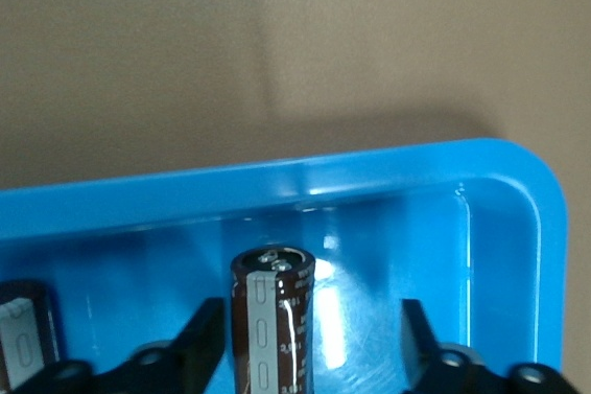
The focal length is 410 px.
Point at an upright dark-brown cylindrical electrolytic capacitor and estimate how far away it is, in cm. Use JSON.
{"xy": [274, 331], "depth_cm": 13.2}
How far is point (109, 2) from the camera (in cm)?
13.3
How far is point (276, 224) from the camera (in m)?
0.157
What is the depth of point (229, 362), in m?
0.163
